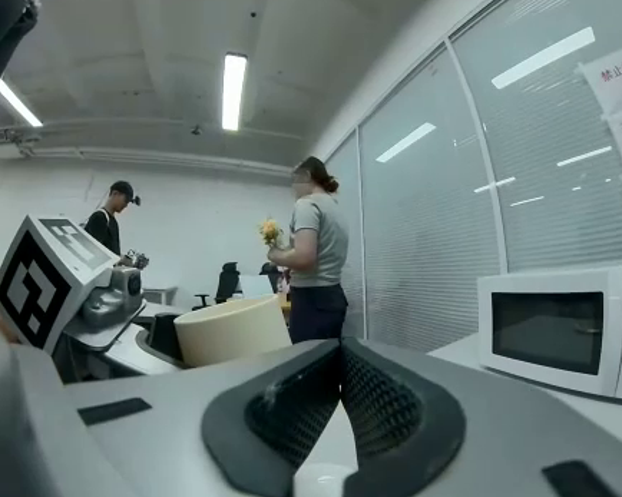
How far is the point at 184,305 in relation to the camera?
9.960ft

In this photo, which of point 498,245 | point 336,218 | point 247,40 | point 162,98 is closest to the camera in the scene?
point 498,245

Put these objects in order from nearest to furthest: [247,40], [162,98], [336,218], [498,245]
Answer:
[498,245], [336,218], [247,40], [162,98]

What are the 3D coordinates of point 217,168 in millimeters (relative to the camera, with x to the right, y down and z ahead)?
(-1539, -1264, 3283)

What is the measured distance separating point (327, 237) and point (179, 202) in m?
3.045

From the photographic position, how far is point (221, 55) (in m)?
2.006

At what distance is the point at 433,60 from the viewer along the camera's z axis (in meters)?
0.907

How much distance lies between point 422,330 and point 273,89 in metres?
3.240

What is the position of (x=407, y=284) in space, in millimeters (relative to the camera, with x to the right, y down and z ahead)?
(559, 217, 1181)

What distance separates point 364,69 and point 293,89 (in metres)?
1.300

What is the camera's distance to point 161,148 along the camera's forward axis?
3000 millimetres

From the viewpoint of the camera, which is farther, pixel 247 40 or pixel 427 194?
pixel 247 40

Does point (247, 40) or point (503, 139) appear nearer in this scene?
point (503, 139)

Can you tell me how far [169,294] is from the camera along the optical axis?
9.760 ft

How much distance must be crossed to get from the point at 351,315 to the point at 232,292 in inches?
76.16

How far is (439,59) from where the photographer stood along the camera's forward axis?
0.866 m

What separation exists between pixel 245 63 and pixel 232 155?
6.577 feet

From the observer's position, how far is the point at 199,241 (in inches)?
124.69

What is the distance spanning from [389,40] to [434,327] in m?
2.169

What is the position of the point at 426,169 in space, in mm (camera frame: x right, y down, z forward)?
(631, -435, 1041)

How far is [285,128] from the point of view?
10.963ft

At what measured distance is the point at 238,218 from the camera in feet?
11.031

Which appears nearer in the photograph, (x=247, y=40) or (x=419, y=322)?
(x=419, y=322)
